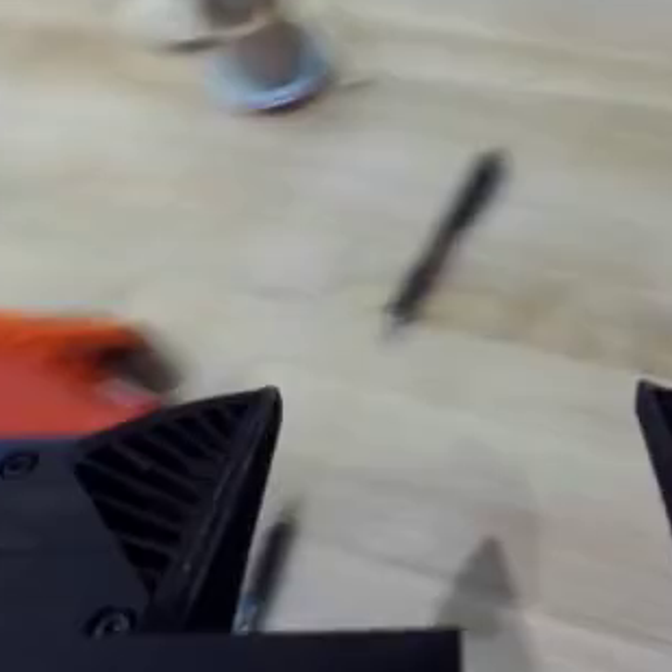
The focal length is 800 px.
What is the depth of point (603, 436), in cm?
42.4
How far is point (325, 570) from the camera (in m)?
0.414
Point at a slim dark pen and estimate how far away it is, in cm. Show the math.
Location: (490, 168)
Endpoints: (393, 328), (499, 153)
Apparent span = √((499 - 393)² + (328 - 153)²) = 205 px
Actual span ≈ 13.1 cm
Distance = focal length · actual span / apparent span = 800 · 13.1 / 205 = 51.1 cm
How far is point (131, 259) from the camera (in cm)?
50.8
